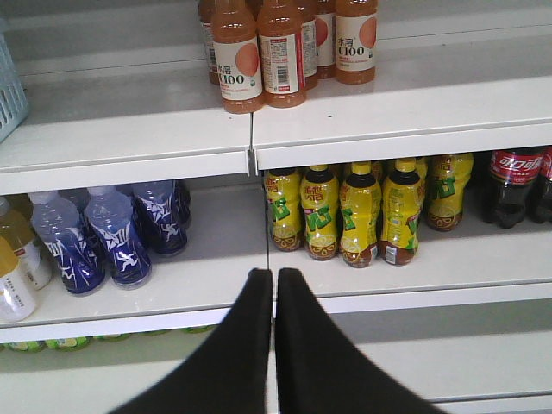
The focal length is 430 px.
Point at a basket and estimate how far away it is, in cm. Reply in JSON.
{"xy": [14, 105], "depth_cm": 65.7}
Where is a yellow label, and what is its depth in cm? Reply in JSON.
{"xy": [403, 200], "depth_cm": 67.8}
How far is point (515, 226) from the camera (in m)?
0.819
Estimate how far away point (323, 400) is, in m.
0.060
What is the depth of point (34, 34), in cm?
79.4
